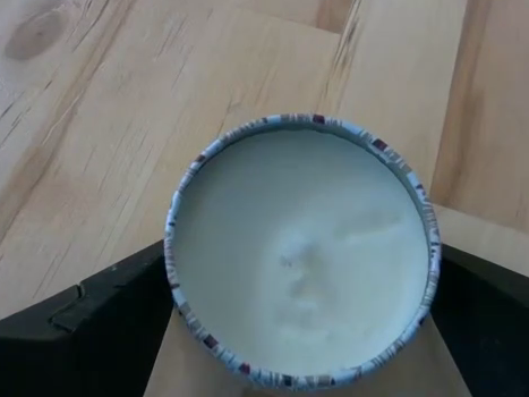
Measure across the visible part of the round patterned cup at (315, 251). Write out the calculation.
Actual span ≈ 6.2 cm
Opposite edges: (164, 251), (440, 251)
Span in pixels = 440 − 164 = 276 px
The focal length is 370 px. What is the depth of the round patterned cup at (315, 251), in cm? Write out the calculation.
Depth = focal length × actual span ÷ span in pixels = 370 × 6.2 ÷ 276 = 8.3 cm
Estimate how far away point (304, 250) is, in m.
0.090
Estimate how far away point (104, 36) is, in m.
0.142
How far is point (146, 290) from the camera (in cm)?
8.4
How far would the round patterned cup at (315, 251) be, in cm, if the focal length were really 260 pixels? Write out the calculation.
Depth = focal length × actual span ÷ span in pixels = 260 × 6.2 ÷ 276 = 5.8 cm
